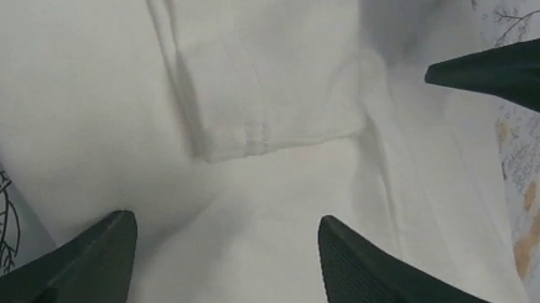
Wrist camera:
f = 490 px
How far to the left or right of where the gripper is pointing is the white cloth at pixel (47, 15)? [meters] Use a full sentence.

The left-right offset of the white cloth at pixel (47, 15) with respect to the end effector is 0.047 m to the left.

how far is the white cloth at pixel (47, 15) in front of gripper along the direction its pointing
[meters] Use a full sentence.

The approach depth from the fingertips to the white cloth at pixel (47, 15) is about 0.033 m.

